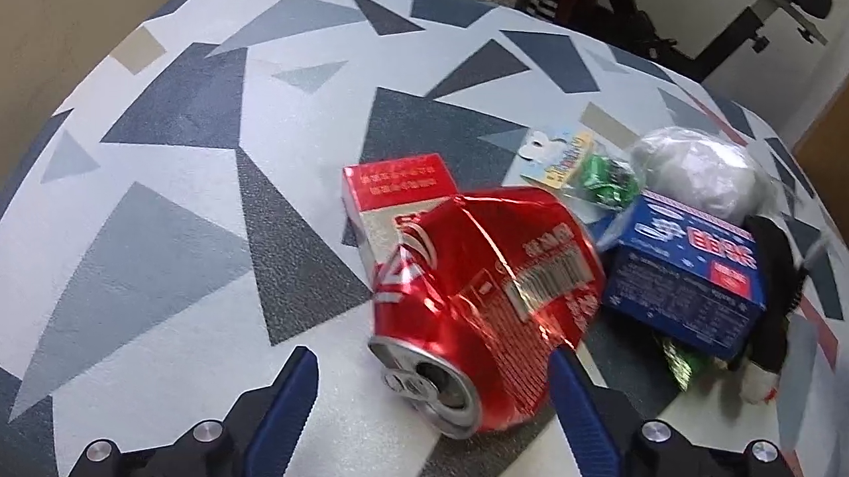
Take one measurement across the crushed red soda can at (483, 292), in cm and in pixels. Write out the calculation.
True size ≈ 10.4 cm
Edge pixels: (416, 409), (543, 191)
Size in the image = √((543 - 416)² + (409 - 191)²) = 252 px
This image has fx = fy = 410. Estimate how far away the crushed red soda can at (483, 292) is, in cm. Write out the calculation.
Distance = focal length × true size / size in the image = 410 × 10.4 / 252 = 16.9 cm
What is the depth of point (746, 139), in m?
0.43
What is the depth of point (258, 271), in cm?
18.7
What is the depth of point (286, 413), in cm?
9.0
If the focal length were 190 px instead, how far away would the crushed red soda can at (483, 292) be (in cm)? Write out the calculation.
Distance = focal length × true size / size in the image = 190 × 10.4 / 252 = 7.8 cm
